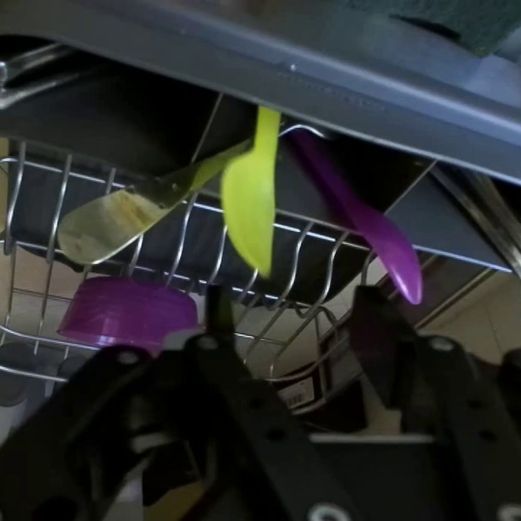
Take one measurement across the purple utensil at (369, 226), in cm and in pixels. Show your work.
Actual size ≈ 9.7 cm
Edge pixels: (288, 133), (423, 288)
Size in the image = sqrt((423 - 288)^2 + (288 - 133)^2) = 206 px
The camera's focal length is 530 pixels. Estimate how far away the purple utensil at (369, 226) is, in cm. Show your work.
Distance = focal length * actual size / size in the image = 530 * 9.7 / 206 = 25.0 cm
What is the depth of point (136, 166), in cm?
22.7
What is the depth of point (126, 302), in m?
0.402
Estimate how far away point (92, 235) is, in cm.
20.4
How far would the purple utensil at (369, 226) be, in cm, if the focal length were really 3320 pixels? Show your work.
Distance = focal length * actual size / size in the image = 3320 * 9.7 / 206 = 156.3 cm
